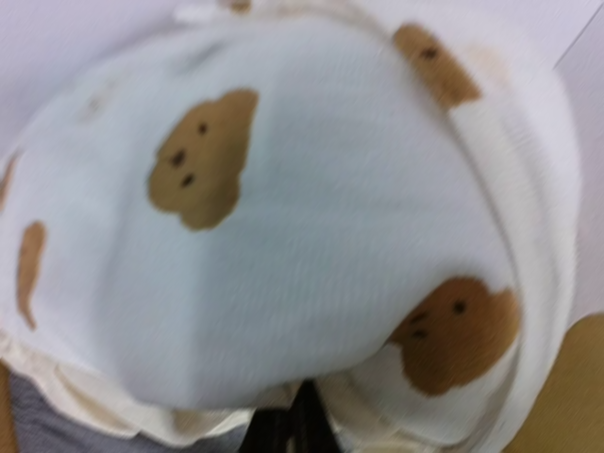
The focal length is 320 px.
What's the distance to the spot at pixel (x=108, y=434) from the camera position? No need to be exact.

23 cm

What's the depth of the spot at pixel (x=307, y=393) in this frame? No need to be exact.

8 cm

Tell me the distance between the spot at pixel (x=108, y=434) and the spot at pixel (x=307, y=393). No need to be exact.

28 cm

